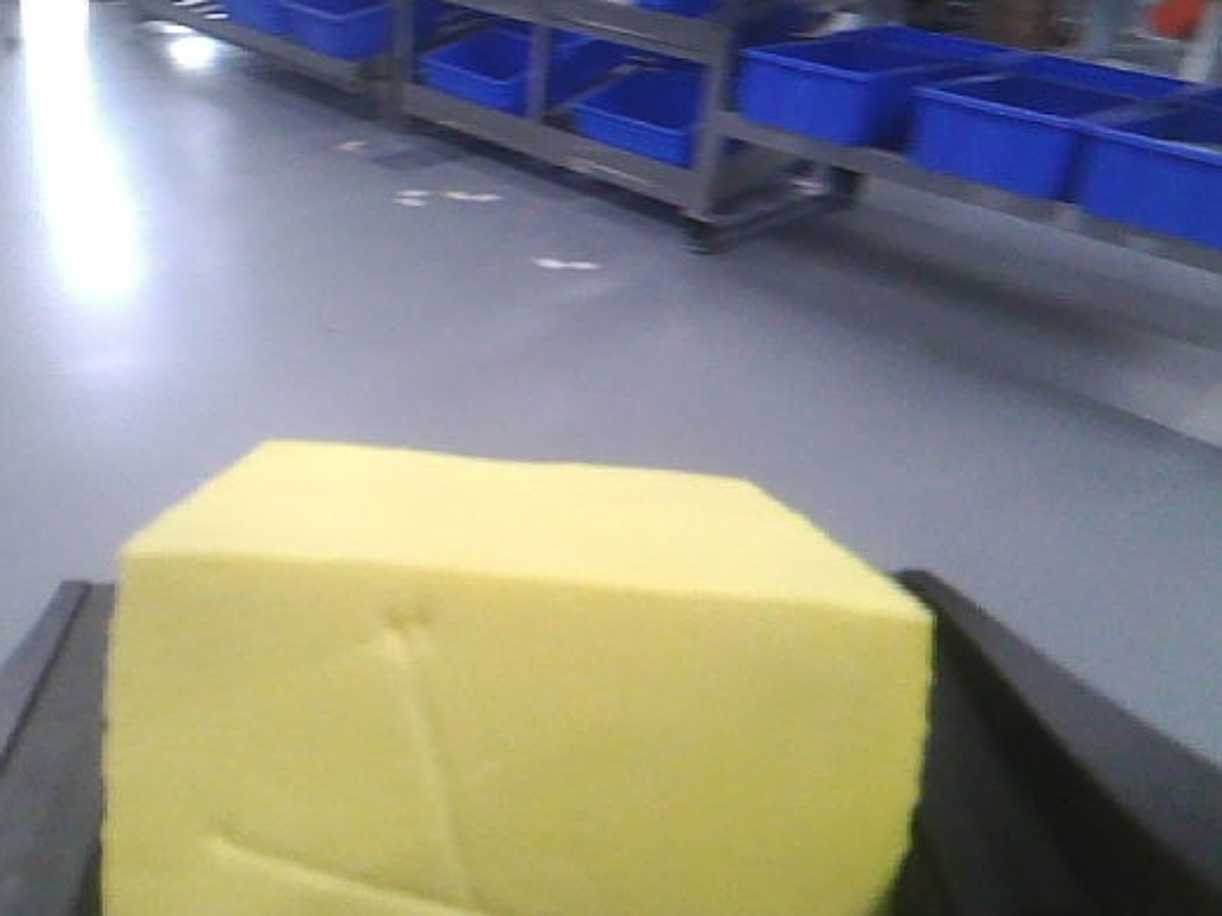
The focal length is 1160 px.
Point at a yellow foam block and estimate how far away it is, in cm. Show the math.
Location: (431, 695)
Edges: (108, 690), (926, 690)
Size in the image = 926 − 108 = 818 px
Actual size ≈ 5.9 cm
Distance = focal length × actual size / size in the image = 1160 × 5.9 / 818 = 8.4 cm
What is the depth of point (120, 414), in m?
2.163
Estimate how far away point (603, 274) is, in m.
2.804
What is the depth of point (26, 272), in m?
2.737
